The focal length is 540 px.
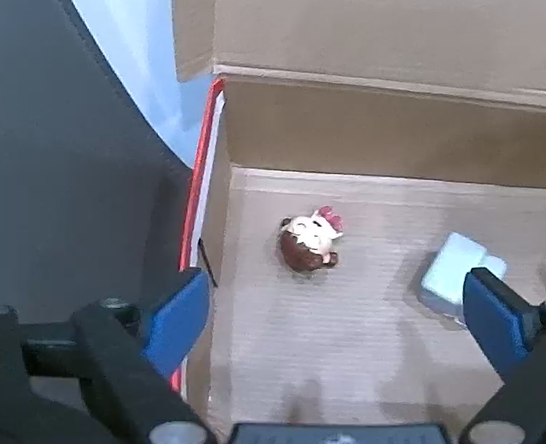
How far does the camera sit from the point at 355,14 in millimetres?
274

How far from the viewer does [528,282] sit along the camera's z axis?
1.194 feet

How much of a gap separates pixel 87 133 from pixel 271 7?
11.8 centimetres

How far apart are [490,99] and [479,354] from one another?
17.2cm

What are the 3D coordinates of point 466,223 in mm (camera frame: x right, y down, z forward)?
(141, 3, 382)

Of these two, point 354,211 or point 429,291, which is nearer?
point 429,291

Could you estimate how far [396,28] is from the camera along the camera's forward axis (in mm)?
278

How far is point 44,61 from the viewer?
0.23 meters

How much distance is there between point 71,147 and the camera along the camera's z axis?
0.828 ft

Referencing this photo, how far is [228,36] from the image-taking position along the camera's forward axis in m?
0.28

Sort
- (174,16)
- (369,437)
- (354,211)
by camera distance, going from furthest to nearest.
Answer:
(354,211) > (174,16) > (369,437)

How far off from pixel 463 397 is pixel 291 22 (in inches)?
10.28

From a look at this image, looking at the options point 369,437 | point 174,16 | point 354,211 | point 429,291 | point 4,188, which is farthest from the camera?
point 354,211

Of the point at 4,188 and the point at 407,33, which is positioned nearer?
the point at 4,188

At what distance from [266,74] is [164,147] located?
11.3 cm

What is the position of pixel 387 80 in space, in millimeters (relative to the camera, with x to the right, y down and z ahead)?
(66, -81, 300)

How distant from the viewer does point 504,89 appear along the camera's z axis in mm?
299

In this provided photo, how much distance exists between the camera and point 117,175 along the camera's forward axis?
30.1 cm

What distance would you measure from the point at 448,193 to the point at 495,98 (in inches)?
4.02

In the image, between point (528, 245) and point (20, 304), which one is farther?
point (528, 245)

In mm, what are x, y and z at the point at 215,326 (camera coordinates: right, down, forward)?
(-38, 69, 352)

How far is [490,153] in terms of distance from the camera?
363mm

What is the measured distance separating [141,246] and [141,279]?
0.065 ft
